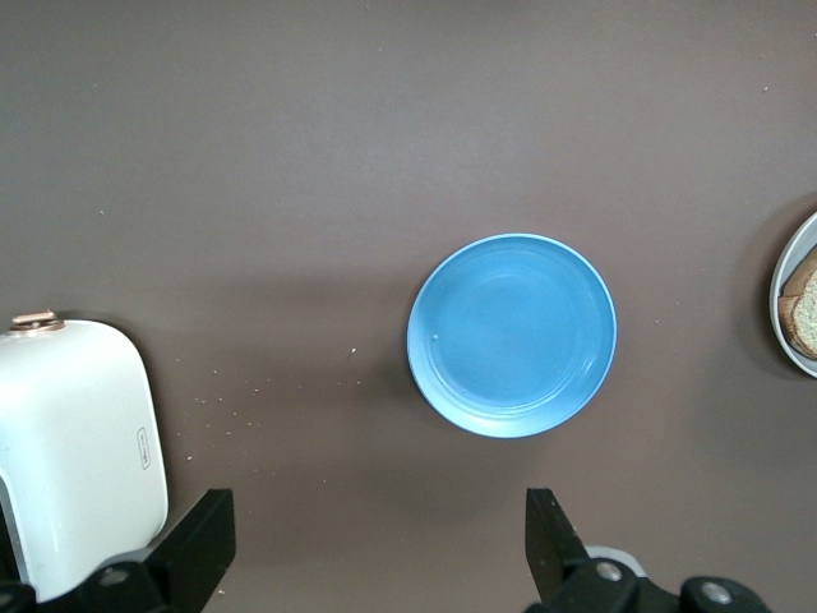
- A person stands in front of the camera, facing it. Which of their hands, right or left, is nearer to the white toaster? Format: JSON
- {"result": "right"}
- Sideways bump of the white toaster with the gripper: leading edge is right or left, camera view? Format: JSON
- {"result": "left"}
